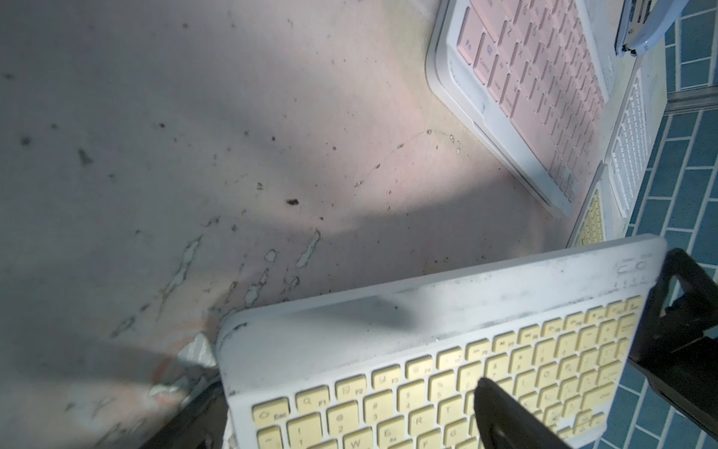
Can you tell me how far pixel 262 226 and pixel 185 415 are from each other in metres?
0.057

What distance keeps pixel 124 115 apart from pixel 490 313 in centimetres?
15.1

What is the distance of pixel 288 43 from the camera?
0.085m

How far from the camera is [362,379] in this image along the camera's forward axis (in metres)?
0.107

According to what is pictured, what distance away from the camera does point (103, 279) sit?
0.227 ft

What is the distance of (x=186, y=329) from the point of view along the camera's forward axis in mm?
83

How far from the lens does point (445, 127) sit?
137mm

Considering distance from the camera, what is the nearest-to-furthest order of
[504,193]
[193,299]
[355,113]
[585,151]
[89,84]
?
[89,84] → [193,299] → [355,113] → [504,193] → [585,151]

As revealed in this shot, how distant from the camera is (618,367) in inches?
6.74

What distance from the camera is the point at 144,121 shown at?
0.068m

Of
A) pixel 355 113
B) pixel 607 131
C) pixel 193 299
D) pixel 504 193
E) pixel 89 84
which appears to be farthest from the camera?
pixel 607 131

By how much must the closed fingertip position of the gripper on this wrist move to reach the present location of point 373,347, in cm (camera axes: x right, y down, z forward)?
(0.9, -0.8, 1.0)

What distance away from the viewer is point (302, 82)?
3.53 inches

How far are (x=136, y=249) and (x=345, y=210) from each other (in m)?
0.072

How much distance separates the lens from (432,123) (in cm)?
13.1

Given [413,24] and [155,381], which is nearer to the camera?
[155,381]

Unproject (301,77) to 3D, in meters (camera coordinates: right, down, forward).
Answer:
(-0.018, -0.054, 0.089)

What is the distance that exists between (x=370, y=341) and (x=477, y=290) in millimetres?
54

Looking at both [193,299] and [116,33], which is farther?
[193,299]

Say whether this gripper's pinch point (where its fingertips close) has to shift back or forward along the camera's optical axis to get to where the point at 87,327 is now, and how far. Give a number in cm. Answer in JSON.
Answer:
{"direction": "back", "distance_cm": 2.6}

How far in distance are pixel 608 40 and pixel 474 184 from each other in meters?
0.253

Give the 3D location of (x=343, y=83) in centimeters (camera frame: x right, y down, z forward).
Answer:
(-0.3, -5.7, 9.8)

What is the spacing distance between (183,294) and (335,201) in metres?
0.062

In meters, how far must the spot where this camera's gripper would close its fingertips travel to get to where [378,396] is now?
0.025

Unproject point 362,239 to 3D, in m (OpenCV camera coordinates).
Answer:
(0.005, 0.000, 0.119)

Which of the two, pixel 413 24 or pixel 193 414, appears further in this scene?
pixel 413 24

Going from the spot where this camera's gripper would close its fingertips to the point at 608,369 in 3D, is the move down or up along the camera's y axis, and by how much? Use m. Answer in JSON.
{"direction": "down", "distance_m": 0.031}
